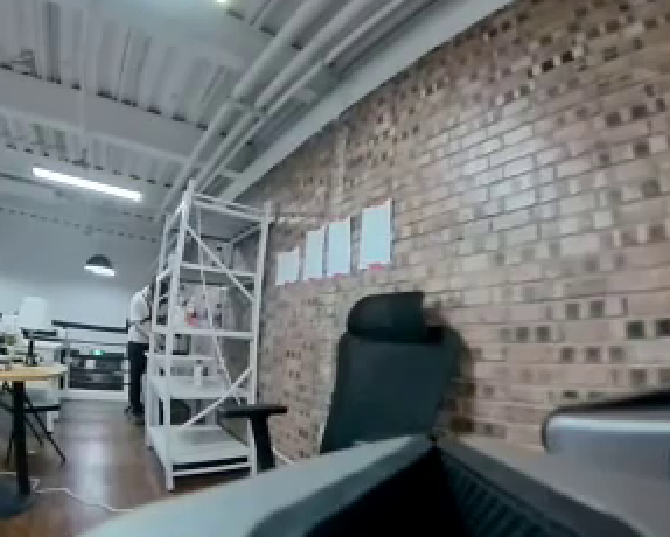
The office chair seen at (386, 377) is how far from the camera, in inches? Depth: 44.1in.
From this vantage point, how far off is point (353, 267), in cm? That's 161.6cm.
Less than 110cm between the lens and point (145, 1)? No.
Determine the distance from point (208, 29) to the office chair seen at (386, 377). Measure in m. I get 2.100m.
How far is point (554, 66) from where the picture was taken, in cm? Somewhere near 90.3cm.
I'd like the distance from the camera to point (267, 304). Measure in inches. The camera is 92.7in from point (267, 304).
